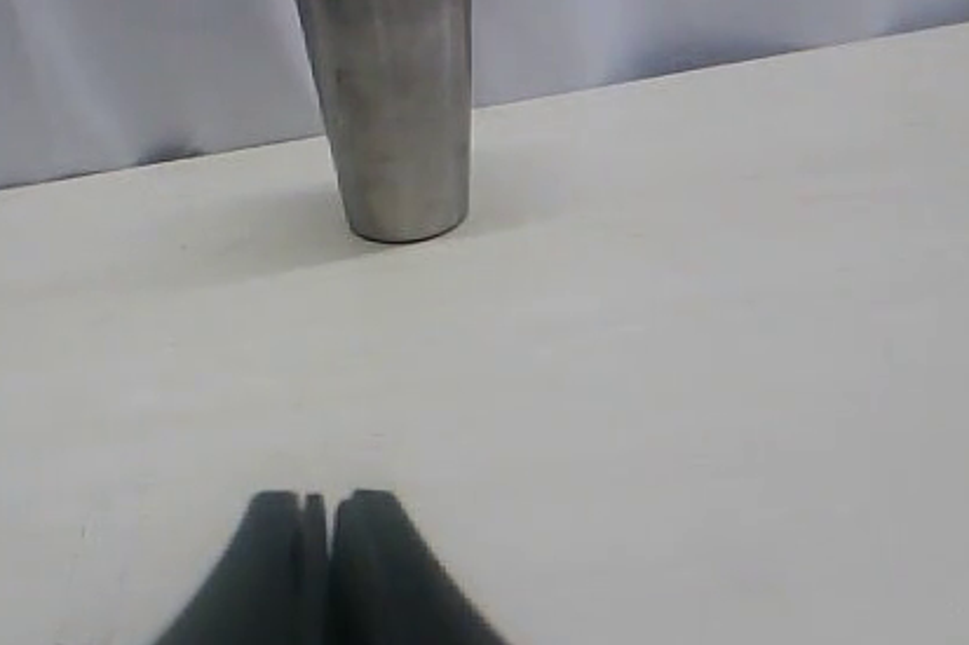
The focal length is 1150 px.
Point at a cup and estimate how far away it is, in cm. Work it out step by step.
Position in the image: (392, 66)
Endpoints: (310, 69), (470, 69)
Size in the image = 470 - 310 = 160 px
Physical size ≈ 7.3 cm
Distance from the camera = focal length * physical size / size in the image = 1150 * 7.3 / 160 = 52.5 cm
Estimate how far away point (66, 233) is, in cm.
61.5
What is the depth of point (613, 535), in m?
0.37
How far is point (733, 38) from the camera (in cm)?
69.1
